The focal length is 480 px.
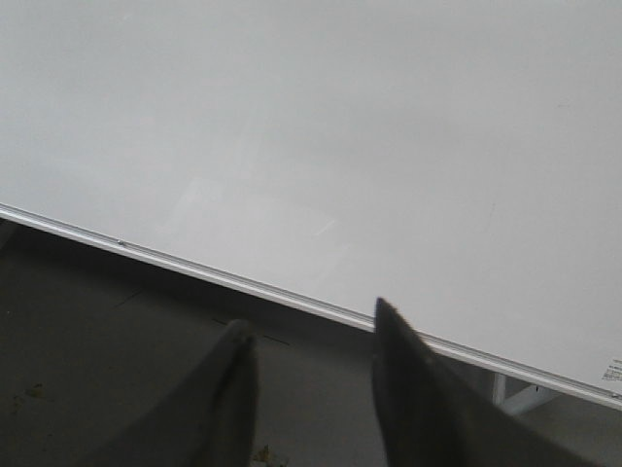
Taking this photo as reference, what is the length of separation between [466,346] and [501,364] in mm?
38

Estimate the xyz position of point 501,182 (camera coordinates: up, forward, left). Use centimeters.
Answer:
(3.3, 40.3, -16.1)

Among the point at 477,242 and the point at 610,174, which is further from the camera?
the point at 477,242

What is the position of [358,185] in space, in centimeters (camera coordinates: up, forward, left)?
(3.3, 43.1, -4.5)

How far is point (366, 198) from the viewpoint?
0.43 m

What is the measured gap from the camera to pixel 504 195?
1.333ft

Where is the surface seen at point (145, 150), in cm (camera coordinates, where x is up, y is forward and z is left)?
(7.0, 46.5, 15.8)

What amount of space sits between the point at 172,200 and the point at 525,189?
0.33m

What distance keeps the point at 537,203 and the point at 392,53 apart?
6.85 inches

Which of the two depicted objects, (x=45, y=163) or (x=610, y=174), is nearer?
(x=610, y=174)

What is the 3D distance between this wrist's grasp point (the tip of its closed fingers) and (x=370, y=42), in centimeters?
31.5

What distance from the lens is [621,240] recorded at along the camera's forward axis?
40.1 centimetres

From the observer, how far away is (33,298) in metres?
1.23

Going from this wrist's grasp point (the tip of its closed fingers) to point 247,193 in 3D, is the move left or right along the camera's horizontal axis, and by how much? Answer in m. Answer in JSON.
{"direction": "left", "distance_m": 0.062}

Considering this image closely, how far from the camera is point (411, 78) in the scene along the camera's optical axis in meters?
0.38

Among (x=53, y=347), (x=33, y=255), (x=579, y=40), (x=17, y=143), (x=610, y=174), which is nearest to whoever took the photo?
(x=579, y=40)

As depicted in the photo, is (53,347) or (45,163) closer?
(45,163)

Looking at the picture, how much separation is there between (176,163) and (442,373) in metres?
0.42

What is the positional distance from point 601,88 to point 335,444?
3.137 ft

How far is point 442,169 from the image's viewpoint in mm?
408

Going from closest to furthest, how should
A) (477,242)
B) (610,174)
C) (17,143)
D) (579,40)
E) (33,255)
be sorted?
(579,40)
(610,174)
(477,242)
(17,143)
(33,255)

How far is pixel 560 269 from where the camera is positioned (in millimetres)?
424

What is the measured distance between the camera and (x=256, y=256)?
492 mm

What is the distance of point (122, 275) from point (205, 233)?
0.89 meters

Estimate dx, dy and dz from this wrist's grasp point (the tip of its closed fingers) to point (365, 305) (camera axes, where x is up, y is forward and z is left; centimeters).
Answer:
(-5.2, 37.3, -5.6)

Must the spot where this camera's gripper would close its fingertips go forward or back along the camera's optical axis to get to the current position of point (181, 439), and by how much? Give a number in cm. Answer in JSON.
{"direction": "back", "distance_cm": 5.0}

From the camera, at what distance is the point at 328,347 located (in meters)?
1.20
